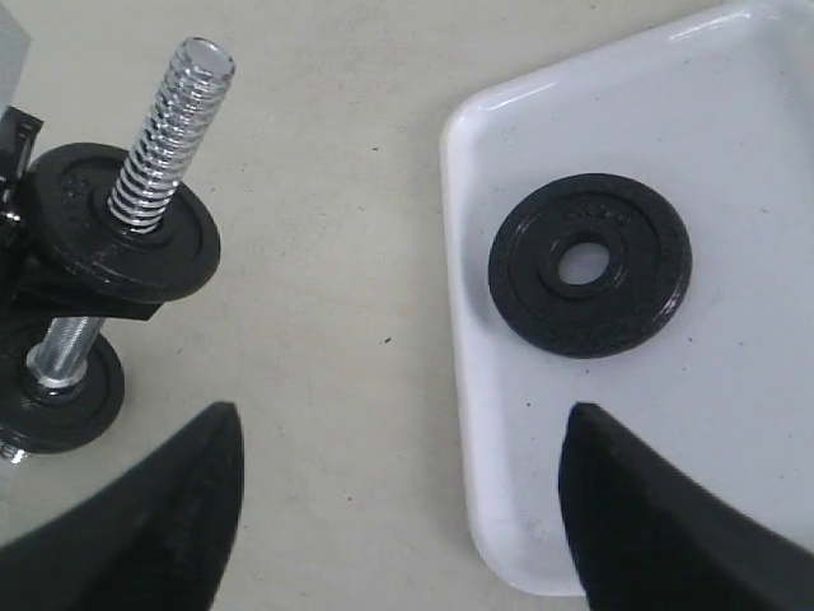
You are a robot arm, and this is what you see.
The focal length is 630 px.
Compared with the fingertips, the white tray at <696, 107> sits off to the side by 15 centimetres right.
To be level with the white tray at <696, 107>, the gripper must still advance 22 centimetres.
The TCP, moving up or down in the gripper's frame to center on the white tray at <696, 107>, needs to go 4 centimetres up.
